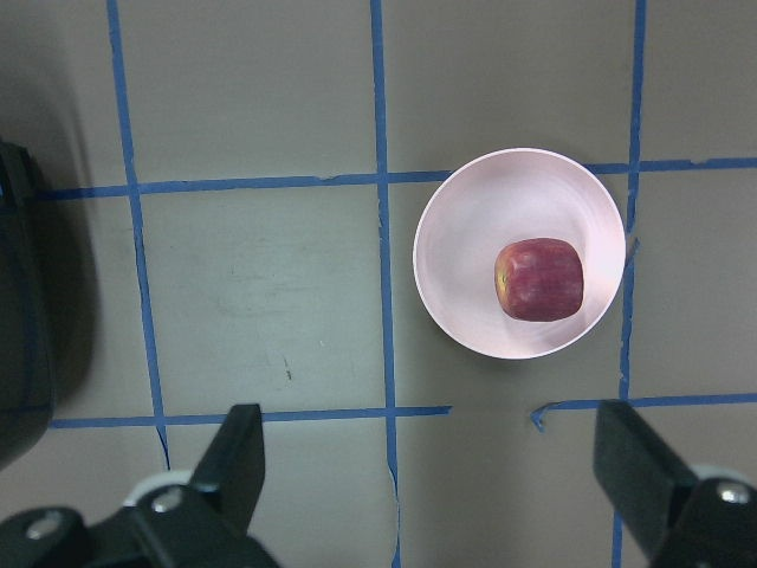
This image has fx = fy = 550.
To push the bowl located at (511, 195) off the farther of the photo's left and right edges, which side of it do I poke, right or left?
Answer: right
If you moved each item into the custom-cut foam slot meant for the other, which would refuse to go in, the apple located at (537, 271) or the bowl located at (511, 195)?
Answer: the bowl
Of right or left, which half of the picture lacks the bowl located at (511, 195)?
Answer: left
